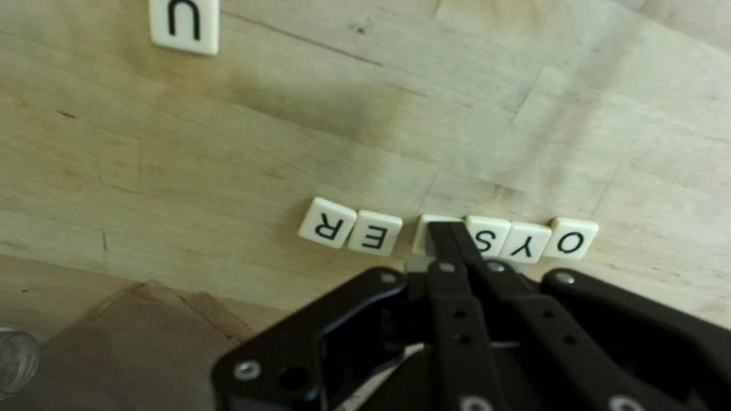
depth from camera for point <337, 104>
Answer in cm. 14.3cm.
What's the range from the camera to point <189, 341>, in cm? Depth: 20.2cm.
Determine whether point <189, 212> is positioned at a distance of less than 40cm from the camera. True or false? True.
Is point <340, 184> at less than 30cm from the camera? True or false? True.
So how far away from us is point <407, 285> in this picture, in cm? It's roughly 12.3cm from the lens.
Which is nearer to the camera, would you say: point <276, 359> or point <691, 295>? Point <276, 359> is the nearer one.
